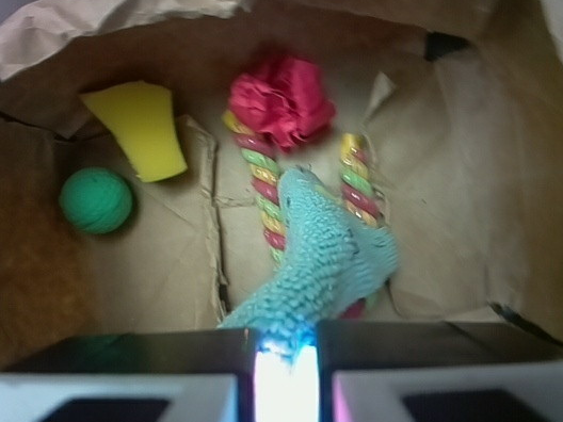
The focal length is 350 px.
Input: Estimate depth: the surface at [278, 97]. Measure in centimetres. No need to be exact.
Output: 17 centimetres
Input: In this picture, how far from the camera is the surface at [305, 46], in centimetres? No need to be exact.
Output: 20 centimetres
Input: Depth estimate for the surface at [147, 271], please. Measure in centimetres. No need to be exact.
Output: 22 centimetres
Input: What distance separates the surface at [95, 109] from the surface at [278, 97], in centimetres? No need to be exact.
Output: 10 centimetres
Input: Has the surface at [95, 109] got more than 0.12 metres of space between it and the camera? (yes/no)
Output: yes
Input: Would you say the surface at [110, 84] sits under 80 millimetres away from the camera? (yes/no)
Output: no
